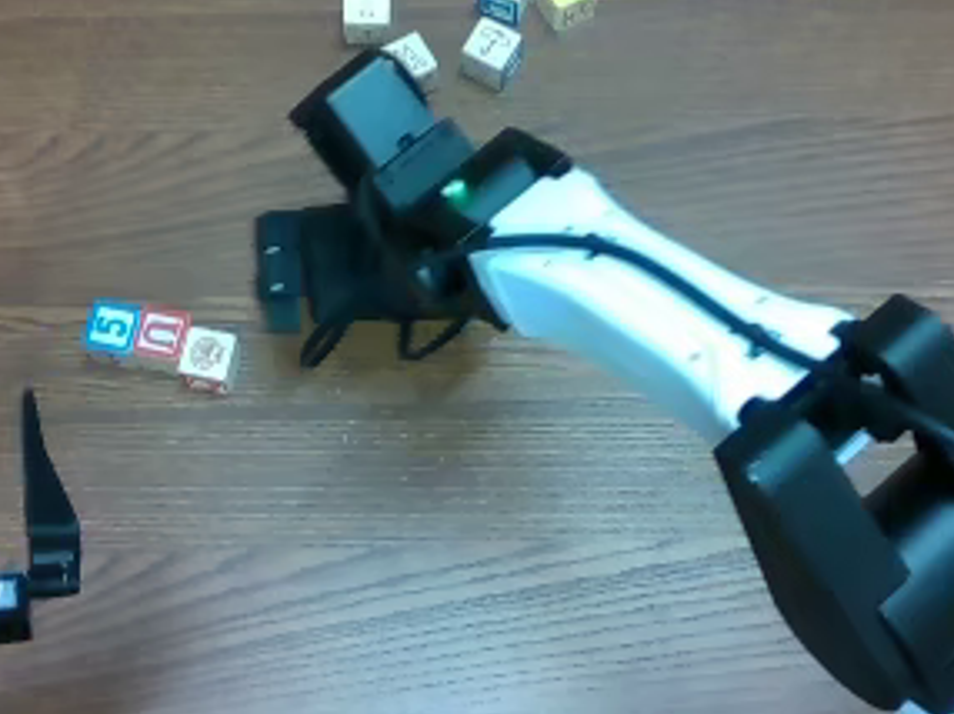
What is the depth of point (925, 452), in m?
0.568
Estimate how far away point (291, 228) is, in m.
0.847
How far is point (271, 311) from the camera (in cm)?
84.4
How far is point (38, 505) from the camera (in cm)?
62.3
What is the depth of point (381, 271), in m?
0.794
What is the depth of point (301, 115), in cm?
74.2
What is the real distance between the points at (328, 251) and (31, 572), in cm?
27.0
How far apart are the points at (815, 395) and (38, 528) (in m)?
0.311
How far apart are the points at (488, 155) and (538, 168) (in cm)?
3.1
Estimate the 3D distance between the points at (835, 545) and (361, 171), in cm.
32.7
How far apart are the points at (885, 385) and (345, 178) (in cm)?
30.5
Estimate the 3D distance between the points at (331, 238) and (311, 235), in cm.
1.1
